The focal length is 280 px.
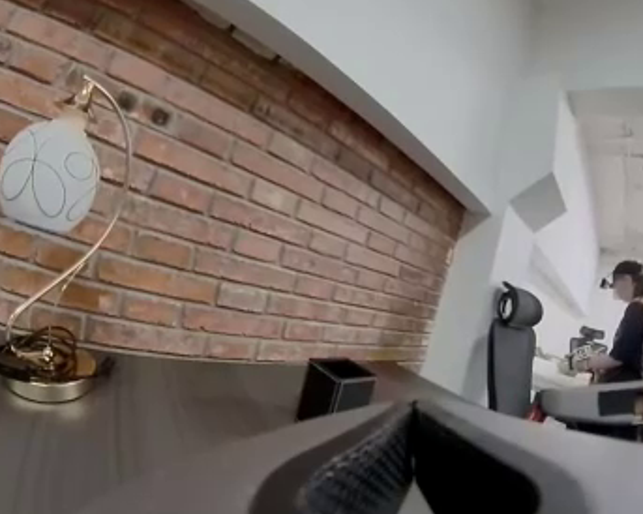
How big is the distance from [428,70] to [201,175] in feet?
2.114

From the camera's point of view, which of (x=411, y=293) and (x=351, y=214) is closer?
(x=351, y=214)

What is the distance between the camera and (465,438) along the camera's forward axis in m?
0.068

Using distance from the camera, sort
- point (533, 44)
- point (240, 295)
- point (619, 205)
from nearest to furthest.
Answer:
point (240, 295)
point (533, 44)
point (619, 205)

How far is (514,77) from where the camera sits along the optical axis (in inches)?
38.50

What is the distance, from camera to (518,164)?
0.914 m

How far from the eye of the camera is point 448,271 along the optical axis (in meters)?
1.070

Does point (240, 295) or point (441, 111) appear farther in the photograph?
point (441, 111)

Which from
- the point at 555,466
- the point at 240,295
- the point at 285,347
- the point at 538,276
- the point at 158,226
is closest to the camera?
the point at 555,466

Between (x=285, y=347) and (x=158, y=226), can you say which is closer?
(x=158, y=226)

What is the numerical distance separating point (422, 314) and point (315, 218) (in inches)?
23.18

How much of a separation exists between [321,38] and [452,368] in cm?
109.3

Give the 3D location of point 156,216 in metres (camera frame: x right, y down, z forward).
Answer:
(-0.318, -0.076, 0.534)

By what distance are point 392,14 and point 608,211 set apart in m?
4.645

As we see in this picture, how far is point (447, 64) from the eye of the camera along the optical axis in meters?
0.717

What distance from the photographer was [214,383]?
0.522 metres

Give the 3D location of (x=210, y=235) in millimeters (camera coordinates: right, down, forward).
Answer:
(-230, -44, 595)

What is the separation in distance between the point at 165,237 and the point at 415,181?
0.739 metres

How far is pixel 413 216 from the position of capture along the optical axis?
916 mm

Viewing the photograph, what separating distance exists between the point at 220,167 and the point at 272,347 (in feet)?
1.409

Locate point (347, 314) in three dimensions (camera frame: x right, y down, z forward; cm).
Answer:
(7.3, 16.7, 81.6)

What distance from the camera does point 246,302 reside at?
0.652 meters

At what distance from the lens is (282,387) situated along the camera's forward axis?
1.905 ft
